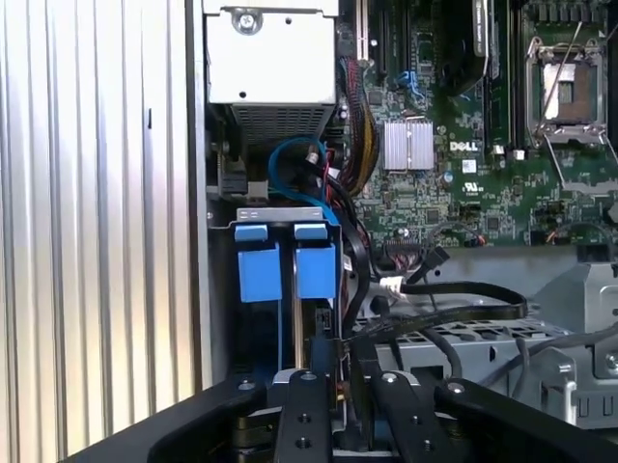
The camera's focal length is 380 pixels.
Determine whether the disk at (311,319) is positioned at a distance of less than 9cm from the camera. Nope
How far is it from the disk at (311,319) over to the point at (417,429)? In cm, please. Approx. 12.2cm
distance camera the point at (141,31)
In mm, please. Approx. 338mm
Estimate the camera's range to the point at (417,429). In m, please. Approx. 0.085m
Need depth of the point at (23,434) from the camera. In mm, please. Approx. 334mm
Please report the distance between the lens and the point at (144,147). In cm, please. Approx. 34.0cm
